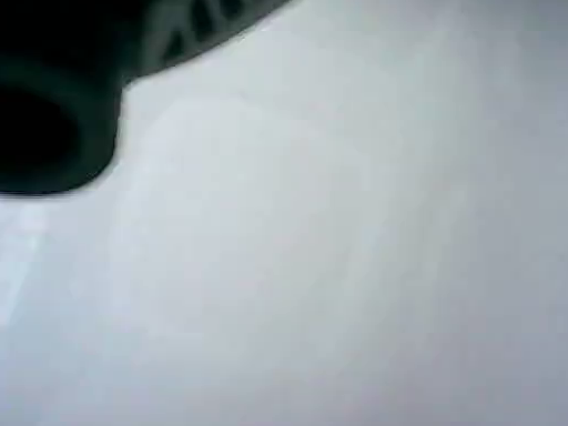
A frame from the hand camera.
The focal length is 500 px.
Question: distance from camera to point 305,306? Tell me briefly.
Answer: Around 25.9 cm.

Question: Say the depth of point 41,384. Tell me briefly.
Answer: About 26.5 cm from the camera.

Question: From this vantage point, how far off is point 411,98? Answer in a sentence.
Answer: The depth is 24.6 cm.

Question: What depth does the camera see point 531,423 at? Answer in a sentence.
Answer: The depth is 26.6 cm.

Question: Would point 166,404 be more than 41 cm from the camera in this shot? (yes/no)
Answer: no

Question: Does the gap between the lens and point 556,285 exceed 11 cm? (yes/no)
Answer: yes

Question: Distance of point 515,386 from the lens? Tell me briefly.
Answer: Close to 26.4 cm.

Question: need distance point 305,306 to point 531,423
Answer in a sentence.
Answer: I'd say 14.1 cm.

